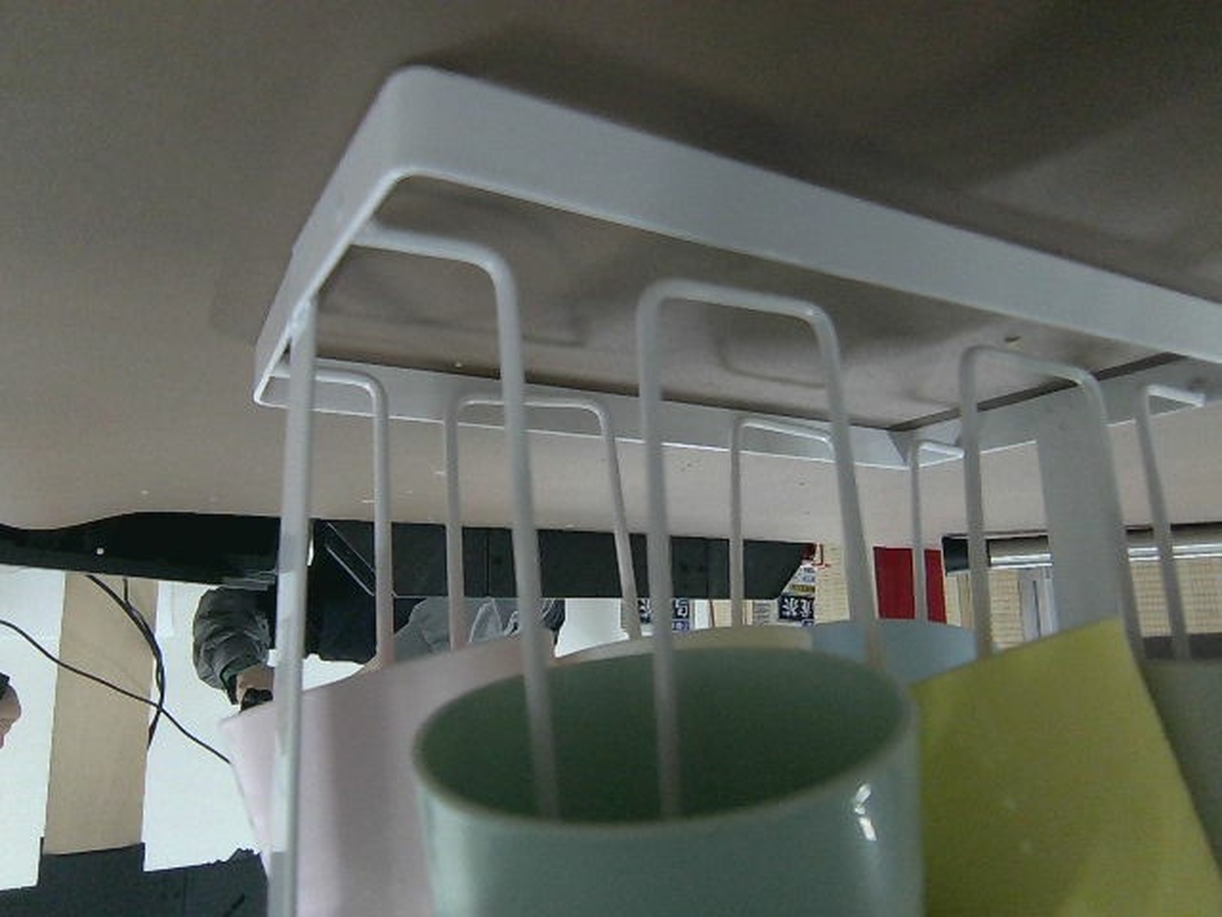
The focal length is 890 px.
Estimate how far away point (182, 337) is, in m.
0.21
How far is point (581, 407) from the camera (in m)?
0.26
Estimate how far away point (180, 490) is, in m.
0.42
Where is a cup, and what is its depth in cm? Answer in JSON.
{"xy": [799, 822], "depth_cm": 10.2}
